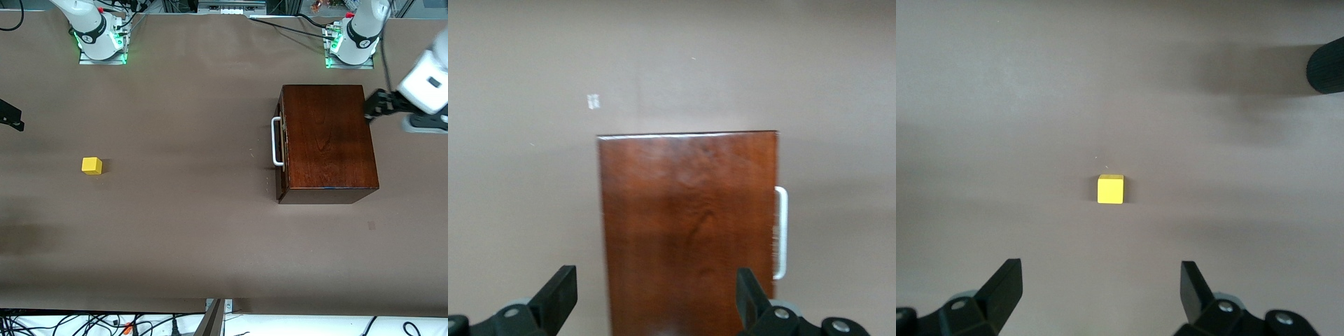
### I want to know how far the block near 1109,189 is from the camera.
~532 mm

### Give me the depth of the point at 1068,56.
~541 mm

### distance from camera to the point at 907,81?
~558 mm

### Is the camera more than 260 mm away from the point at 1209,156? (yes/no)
Yes

